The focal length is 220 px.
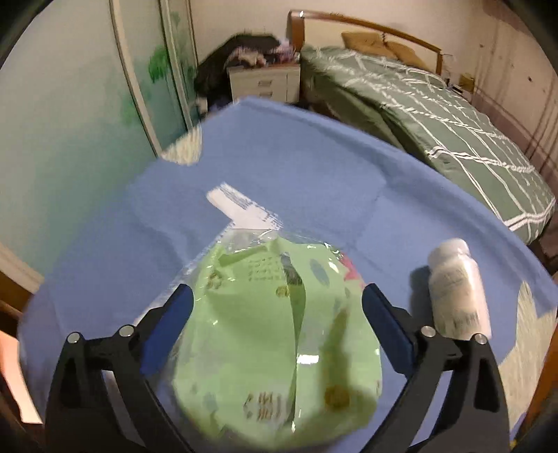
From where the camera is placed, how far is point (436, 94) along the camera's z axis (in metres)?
1.072

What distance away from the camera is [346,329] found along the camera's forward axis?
110mm

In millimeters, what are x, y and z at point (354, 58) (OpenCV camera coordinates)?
(623, -1358, 1236)

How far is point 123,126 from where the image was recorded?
52.1 centimetres

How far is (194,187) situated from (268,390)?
7.77 inches

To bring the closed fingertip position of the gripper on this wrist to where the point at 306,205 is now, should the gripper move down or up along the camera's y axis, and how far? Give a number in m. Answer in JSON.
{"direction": "up", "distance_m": 0.058}

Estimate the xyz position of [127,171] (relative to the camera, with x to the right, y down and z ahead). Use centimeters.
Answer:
(-51.0, -19.3, 58.3)

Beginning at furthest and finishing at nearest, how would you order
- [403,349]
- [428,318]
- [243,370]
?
[428,318]
[243,370]
[403,349]

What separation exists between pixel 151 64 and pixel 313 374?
1261 millimetres

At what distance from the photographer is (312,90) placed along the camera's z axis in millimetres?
1348

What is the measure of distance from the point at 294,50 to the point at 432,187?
6.495ft

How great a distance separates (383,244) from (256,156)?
16.3 cm

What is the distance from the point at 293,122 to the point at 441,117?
1.133 meters

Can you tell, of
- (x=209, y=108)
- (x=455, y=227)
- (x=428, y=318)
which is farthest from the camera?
(x=209, y=108)

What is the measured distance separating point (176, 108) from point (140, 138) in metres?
0.703

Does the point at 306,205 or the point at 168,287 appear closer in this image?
the point at 168,287

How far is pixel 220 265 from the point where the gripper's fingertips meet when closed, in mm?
40

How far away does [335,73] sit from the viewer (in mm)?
1071

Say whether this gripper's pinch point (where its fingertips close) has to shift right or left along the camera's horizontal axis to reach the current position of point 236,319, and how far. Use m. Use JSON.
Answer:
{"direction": "left", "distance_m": 0.025}

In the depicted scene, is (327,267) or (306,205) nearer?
(327,267)

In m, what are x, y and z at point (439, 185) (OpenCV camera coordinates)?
(0.182, -0.048, 0.186)

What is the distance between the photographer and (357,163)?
219mm

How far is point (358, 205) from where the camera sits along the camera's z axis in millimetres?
193

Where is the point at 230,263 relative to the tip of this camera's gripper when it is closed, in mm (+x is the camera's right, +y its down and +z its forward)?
(-31, -13, 6)

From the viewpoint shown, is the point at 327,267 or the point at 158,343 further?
the point at 327,267

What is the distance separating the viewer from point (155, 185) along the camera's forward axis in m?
0.221

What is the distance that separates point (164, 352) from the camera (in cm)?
7.0
